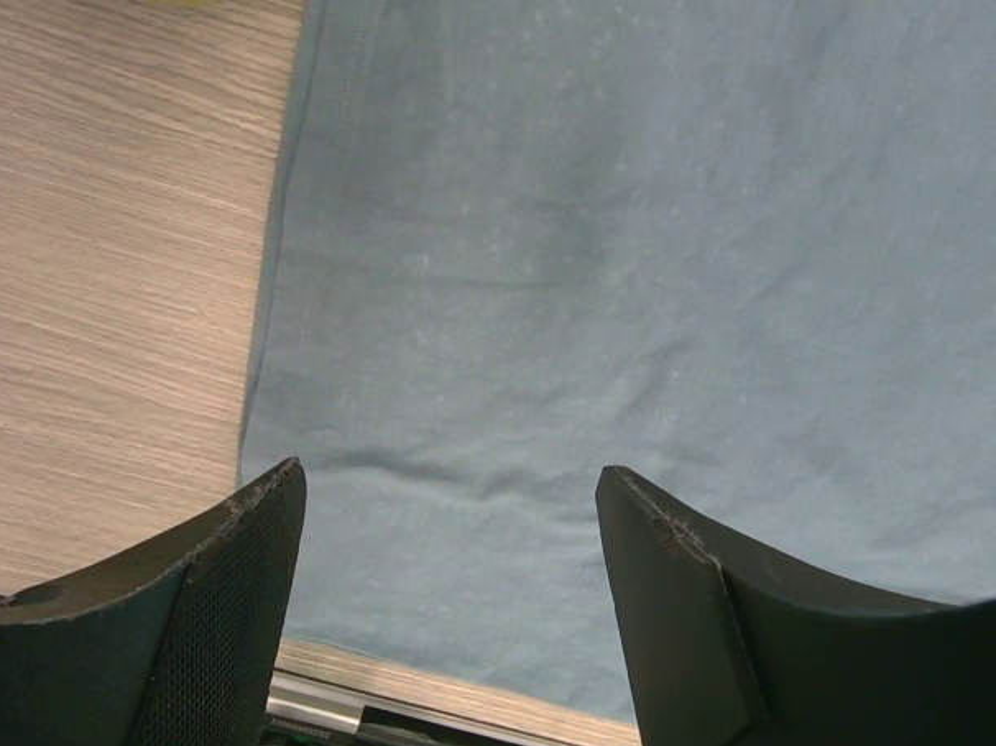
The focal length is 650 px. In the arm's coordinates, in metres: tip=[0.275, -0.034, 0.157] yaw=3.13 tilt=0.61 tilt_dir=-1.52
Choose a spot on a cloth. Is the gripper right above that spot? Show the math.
Cloth: at (676, 242)
Spot straight below the gripper: (475, 353)
Error right in the picture ≈ 0.084 m
Error up in the picture ≈ 0.049 m
Picture right, in the arm's axes = (cos(yaw), sin(yaw)) = (cos(3.13), sin(3.13)) = (-1.000, 0.012)
Picture up, in the arm's axes = (-sin(yaw), cos(yaw)) = (-0.012, -1.000)
Move = error right × picture right + error up × picture up = 0.084 × (-1.000, 0.012) + 0.049 × (-0.012, -1.000) = (-0.085, -0.048) m
New position = tip + move = (0.275, -0.034) + (-0.085, -0.048) = (0.190, -0.082) m
Length of the move = √((-0.085)² + (-0.048)²) = 0.098 m
Lined up (within 0.02 m)? 0.098 ≥ 0.02, so no
